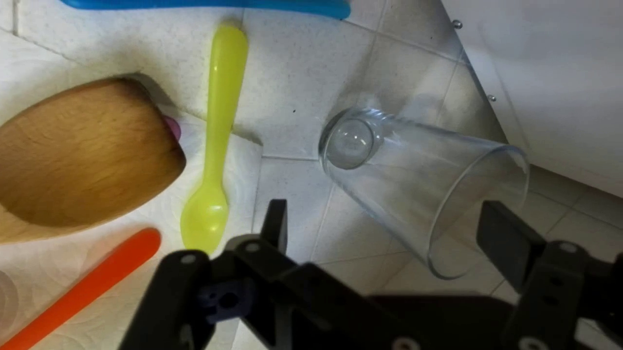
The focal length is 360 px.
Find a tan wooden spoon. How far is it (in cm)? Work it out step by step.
Pixel: (88, 155)
Edges: (53, 96), (101, 224)
Span in the image = sqrt((101 - 53)**2 + (224 - 96)**2) = 137 px
True span ~ 6.9 cm
Distance from the camera = focal length * true span / span in the image = 360 * 6.9 / 137 = 18.1 cm
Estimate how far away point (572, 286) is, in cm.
9.0
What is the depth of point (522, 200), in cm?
22.3
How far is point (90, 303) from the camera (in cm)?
21.8
